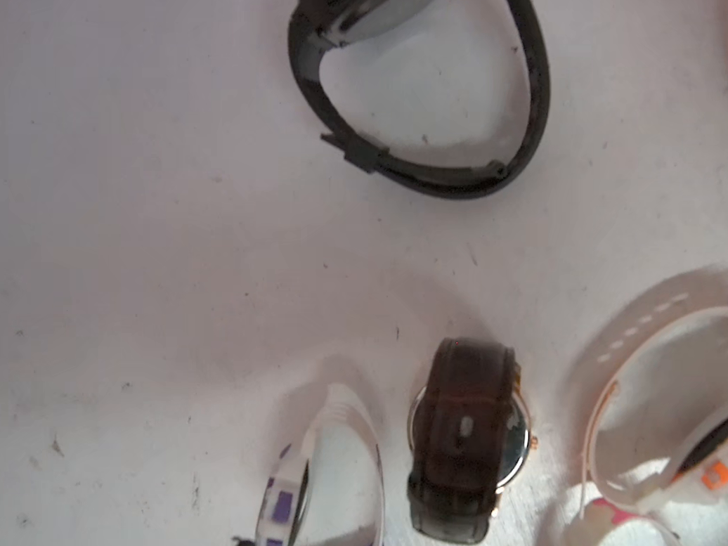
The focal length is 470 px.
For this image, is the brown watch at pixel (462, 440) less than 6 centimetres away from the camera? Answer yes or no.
no
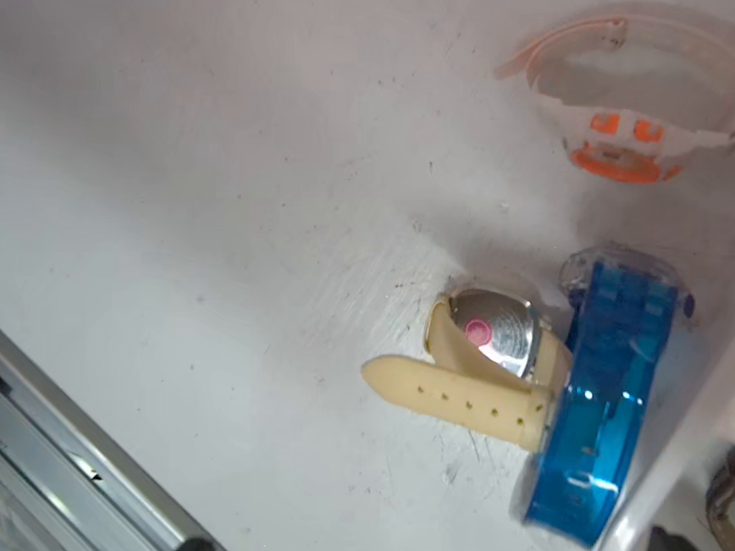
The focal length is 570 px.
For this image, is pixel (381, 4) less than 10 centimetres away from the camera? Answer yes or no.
no
